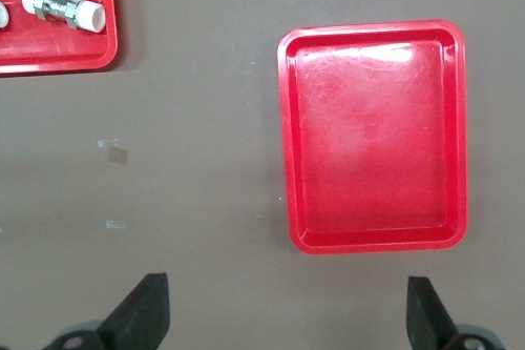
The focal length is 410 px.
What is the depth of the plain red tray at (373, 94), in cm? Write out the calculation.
Actual span ≈ 32.9 cm
Edge pixels: (369, 24), (381, 250)
Span in pixels = √((381 − 369)² + (250 − 24)²) = 226 px
Distance = focal length × actual span ÷ span in pixels = 410 × 32.9 ÷ 226 = 59.7 cm
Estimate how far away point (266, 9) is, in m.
0.599
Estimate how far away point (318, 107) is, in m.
0.612
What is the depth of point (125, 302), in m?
0.128
